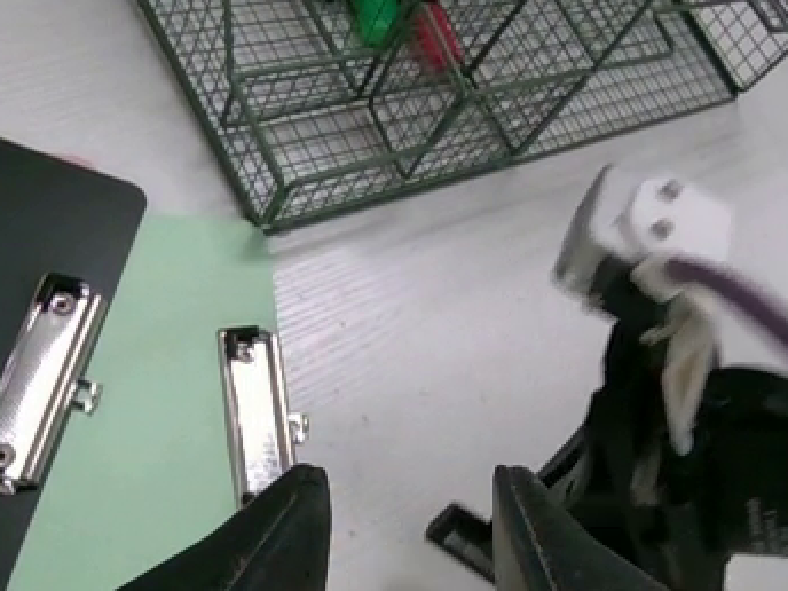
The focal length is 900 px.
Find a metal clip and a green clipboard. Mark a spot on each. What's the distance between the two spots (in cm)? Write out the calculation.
Metal clip: at (42, 383), depth: about 37.6 cm
Green clipboard: at (140, 484), depth: about 38.4 cm
Offset in the image plane: about 5.8 cm
Depth offset = 38.4 - 37.6 = 0.8 cm
Total distance = sqrt(offset in the image plane^2 + depth offset^2) = sqrt(5.8^2 + 0.8^2) = 5.9 cm
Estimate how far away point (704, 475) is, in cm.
28.2
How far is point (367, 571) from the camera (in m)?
0.412
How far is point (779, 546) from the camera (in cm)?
28.5
